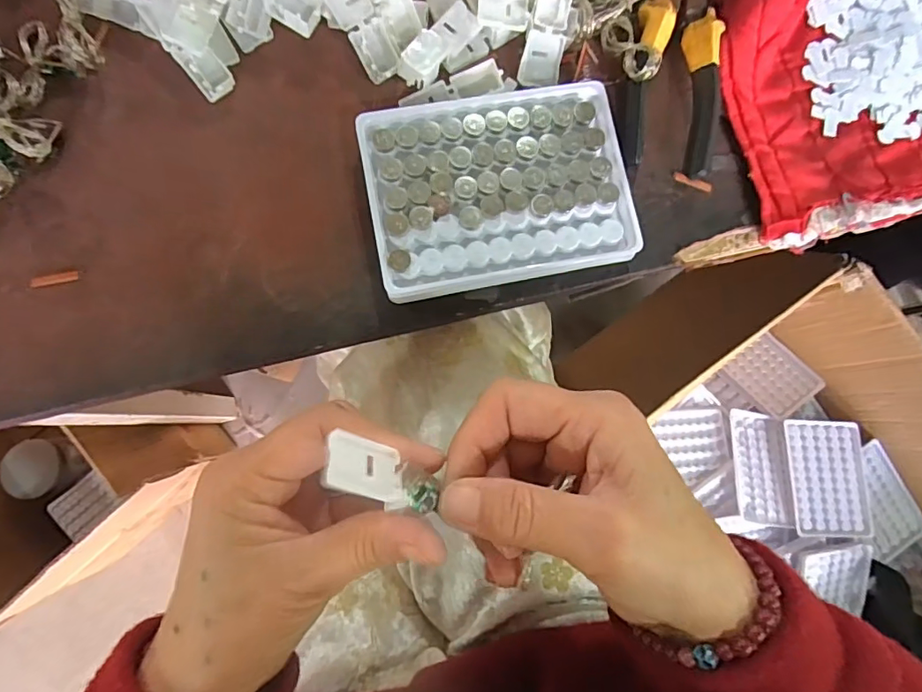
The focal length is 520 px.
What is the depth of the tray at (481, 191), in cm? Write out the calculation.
Edges: (370, 211), (624, 165)
Real span ≈ 13.2 cm
Apparent span = √((624 - 370)² + (211 - 165)²) = 258 px
Distance from the camera = focal length × real span / apparent span = 520 × 13.2 / 258 = 26.6 cm
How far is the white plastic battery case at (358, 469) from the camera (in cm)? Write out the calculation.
Edges: (324, 466), (406, 494)
Real span ≈ 2.9 cm
Apparent span = √((406 - 324)² + (494 - 466)²) = 87 px
Distance from the camera = focal length × real span / apparent span = 520 × 2.9 / 87 = 17.3 cm
